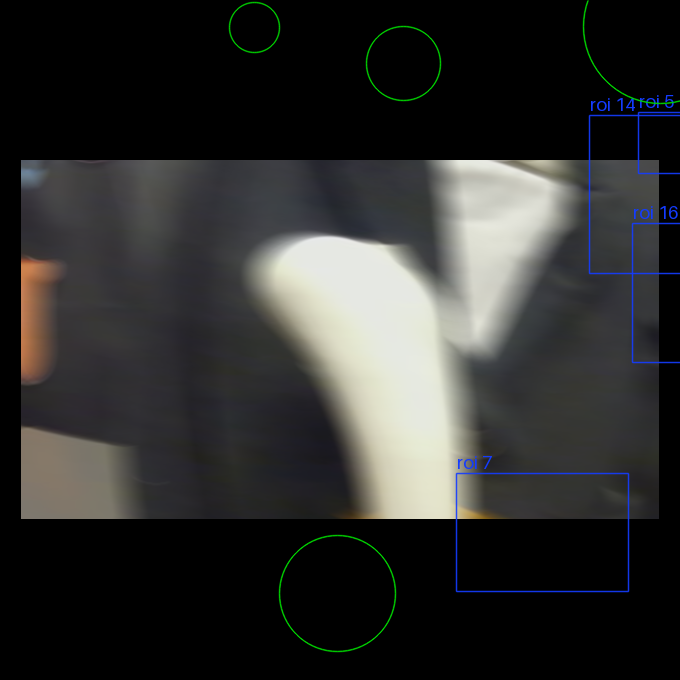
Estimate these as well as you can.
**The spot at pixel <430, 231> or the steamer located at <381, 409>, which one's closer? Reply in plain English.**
In this photo, of the steamer located at <381, 409> and the spot at pixel <430, 231>, the one closer to the camera is the steamer located at <381, 409>.

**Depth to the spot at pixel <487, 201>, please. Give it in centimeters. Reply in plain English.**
Relative to the camera, the spot at pixel <487, 201> sits at a depth of 21 centimetres.

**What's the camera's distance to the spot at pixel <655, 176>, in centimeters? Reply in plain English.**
Relative to the camera, the spot at pixel <655, 176> sits at a depth of 51 centimetres.

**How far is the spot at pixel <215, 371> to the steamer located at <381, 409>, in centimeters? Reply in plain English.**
The estimated distance from the steamer located at <381, 409> to the spot at pixel <215, 371> is 10 centimetres.

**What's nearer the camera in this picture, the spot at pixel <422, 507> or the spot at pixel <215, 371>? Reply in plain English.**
Of the spot at pixel <422, 507> and the spot at pixel <215, 371>, the lower depth value goes to the spot at pixel <422, 507>.

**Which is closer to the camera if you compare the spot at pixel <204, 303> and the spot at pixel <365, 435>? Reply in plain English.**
Of the spot at pixel <204, 303> and the spot at pixel <365, 435>, the camera is closer to the spot at pixel <365, 435>.

